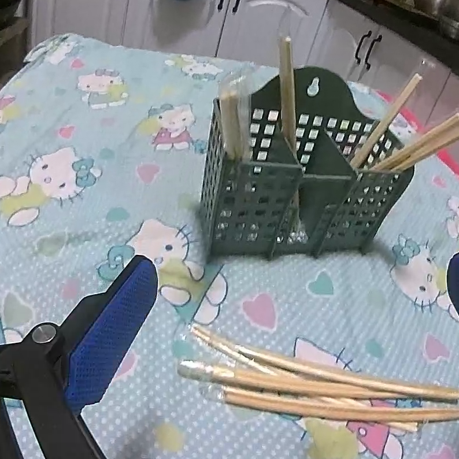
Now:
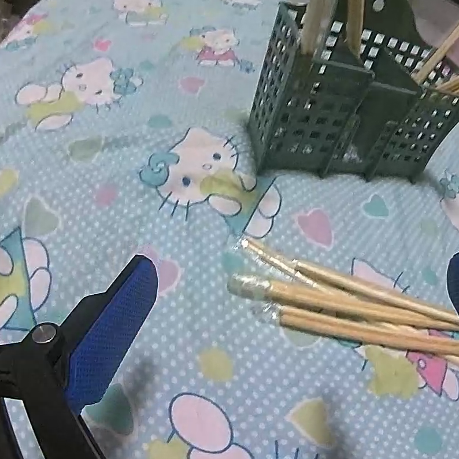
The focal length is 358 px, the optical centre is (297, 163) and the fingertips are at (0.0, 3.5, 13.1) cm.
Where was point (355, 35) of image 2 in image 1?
[289, 125]
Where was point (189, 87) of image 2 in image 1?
[145, 175]
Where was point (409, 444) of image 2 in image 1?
out of view
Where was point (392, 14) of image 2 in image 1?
[328, 95]
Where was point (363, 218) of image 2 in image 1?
[308, 298]
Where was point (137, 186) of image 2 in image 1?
[97, 282]
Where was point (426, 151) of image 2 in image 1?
[373, 224]
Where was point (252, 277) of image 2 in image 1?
[198, 363]
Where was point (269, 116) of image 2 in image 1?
[210, 211]
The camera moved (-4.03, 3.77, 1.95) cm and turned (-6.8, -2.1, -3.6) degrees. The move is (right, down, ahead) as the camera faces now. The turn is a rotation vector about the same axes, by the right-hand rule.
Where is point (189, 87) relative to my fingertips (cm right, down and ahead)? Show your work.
Match in image 1: (145, 175)
Lens distortion: too large to triangulate
Estimated depth ≈ 34.8 cm
Right of the camera ≈ -11.0 cm
Down from the camera ≈ -7.8 cm
Offset = (right, down, depth) − fingertips = (-11.0, -7.8, 34.8) − (0.0, 3.5, 13.1) = (-11.0, -11.3, 21.7) cm
Between the fingers? no
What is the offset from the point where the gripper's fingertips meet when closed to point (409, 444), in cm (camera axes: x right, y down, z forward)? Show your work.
Match in image 1: out of view, so can't triangulate
Estimated depth ≈ 15.7 cm
Right of the camera ≈ 6.8 cm
Down from the camera ≈ 16.9 cm
Offset = (right, down, depth) − fingertips = (6.8, 16.9, 15.7) − (0.0, 3.5, 13.1) = (6.8, 13.4, 2.6) cm
Between the fingers? no
